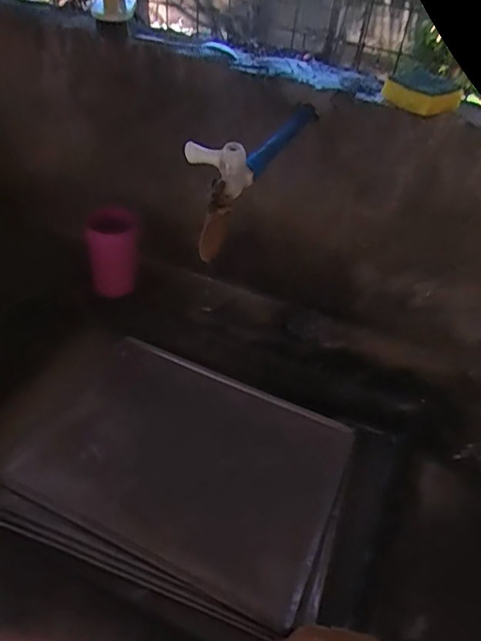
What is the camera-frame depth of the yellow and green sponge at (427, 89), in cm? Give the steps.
Opposite edges: (387, 78), (457, 107)
True span parallel to the image plane ≈ 10.0 cm
Apparent span = sqrt((457 - 387)^2 + (107 - 78)^2) = 76 px
Focal length ≈ 500 px
Depth = focal length * true span / apparent span = 500 * 10.0 / 76 = 65.8 cm
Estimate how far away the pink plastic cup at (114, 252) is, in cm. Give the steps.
Opposite edges: (111, 207), (111, 298)
True span parallel to the image plane ≈ 16.6 cm
Apparent span = 298 - 207 = 91 px
Depth = focal length * true span / apparent span = 500 * 16.6 / 91 = 91.2 cm
